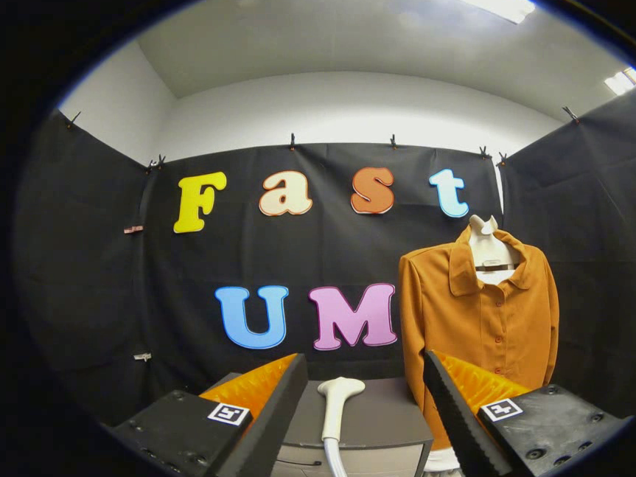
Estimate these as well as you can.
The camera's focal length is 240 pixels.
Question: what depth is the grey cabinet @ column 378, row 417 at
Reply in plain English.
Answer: The depth of the grey cabinet @ column 378, row 417 is 36.5 cm.

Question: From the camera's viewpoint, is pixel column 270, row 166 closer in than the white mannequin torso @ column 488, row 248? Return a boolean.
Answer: False

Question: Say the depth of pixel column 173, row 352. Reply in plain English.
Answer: In camera coordinates, pixel column 173, row 352 has a depth of 91.9 cm.

